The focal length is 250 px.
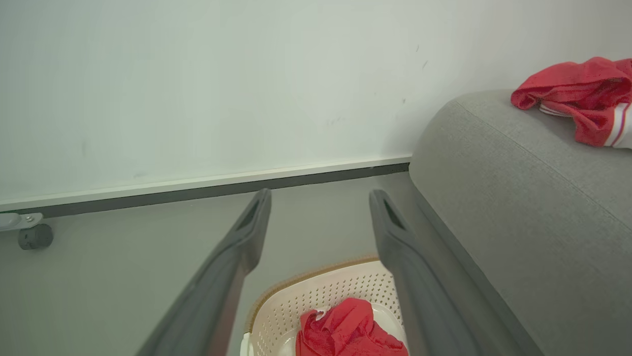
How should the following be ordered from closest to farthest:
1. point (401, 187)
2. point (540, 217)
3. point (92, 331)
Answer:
1. point (540, 217)
2. point (92, 331)
3. point (401, 187)

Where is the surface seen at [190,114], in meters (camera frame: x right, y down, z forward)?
(-0.273, -0.139, 0.542)

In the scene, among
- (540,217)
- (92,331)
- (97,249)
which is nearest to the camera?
(540,217)

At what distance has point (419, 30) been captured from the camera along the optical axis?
554mm

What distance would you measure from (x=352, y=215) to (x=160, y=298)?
48.6 centimetres

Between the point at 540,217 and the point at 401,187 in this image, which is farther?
the point at 401,187

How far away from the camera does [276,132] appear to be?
62.3 cm

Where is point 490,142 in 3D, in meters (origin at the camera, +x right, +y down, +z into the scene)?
(0.317, -0.064, 0.438)

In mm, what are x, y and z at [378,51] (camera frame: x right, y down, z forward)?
(142, -286, 561)

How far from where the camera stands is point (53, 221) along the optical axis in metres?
0.583

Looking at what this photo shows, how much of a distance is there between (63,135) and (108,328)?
40.0 centimetres

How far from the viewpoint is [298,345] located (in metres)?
0.418

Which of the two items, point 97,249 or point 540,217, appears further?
point 97,249

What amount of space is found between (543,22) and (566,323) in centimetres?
72.1

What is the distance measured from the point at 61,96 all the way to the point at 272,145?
0.425 metres

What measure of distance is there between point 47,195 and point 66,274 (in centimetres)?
20.8

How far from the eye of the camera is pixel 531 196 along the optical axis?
1.210ft

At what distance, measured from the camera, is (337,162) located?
0.735 meters

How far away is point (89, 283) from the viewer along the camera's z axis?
489 mm

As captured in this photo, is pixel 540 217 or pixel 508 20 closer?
pixel 540 217

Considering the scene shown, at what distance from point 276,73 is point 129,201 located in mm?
499

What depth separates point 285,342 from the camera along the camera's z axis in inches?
17.07

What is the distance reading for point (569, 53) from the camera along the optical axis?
694 millimetres
